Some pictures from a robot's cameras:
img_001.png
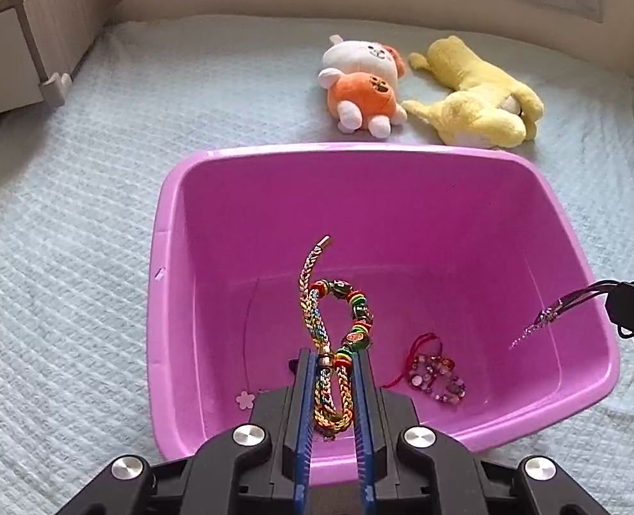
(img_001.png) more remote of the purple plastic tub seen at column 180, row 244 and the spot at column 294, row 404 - The purple plastic tub seen at column 180, row 244.
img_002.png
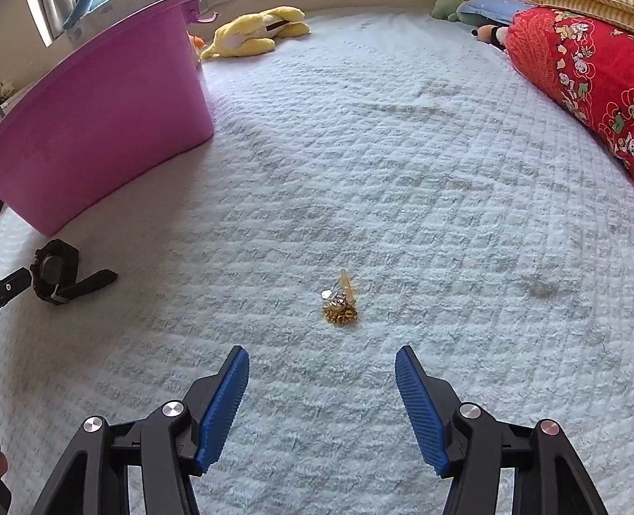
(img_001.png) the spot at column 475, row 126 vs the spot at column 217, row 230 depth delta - 17.9 centimetres.
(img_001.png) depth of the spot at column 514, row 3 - 79.0 centimetres.
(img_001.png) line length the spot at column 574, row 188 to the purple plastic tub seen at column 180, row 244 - 68.3 centimetres.
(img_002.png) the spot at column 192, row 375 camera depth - 15.4 centimetres.
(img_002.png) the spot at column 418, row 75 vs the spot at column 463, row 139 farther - The spot at column 418, row 75.
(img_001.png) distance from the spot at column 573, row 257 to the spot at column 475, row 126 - 31.1 centimetres.
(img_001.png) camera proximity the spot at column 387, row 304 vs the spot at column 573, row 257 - The spot at column 573, row 257.
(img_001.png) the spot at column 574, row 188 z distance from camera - 61.6 centimetres.
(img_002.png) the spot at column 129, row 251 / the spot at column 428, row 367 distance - 25.5 centimetres.
